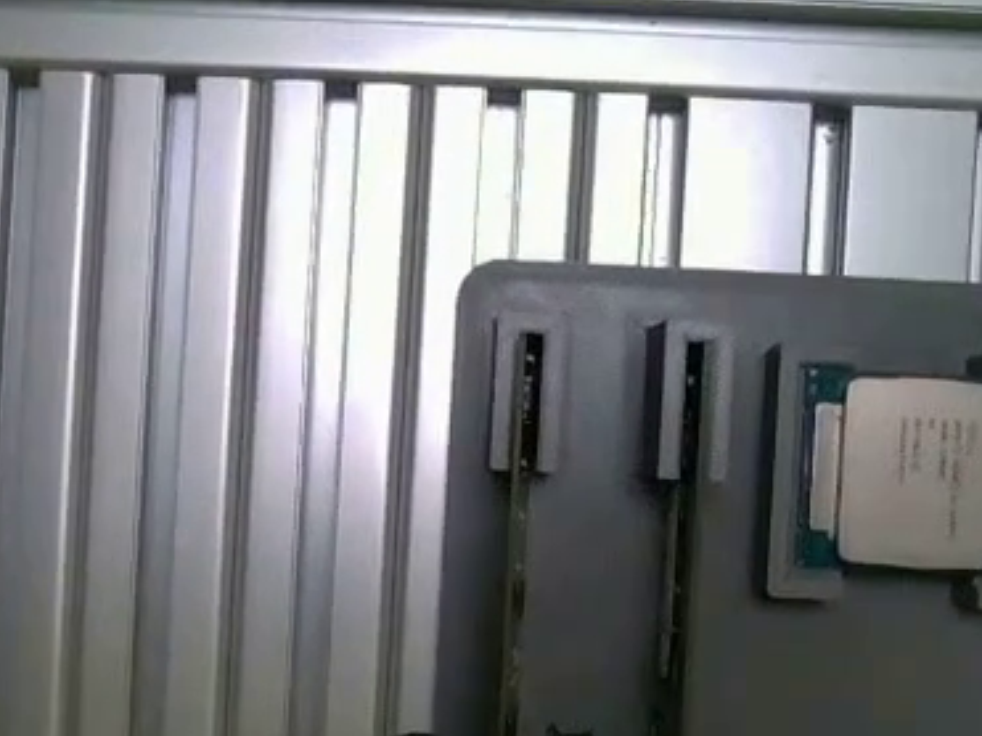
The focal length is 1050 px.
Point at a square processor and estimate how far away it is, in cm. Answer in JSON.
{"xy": [917, 464], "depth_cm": 22.9}
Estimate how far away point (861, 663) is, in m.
0.244
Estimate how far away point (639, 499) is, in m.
0.246
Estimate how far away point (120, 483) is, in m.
0.259
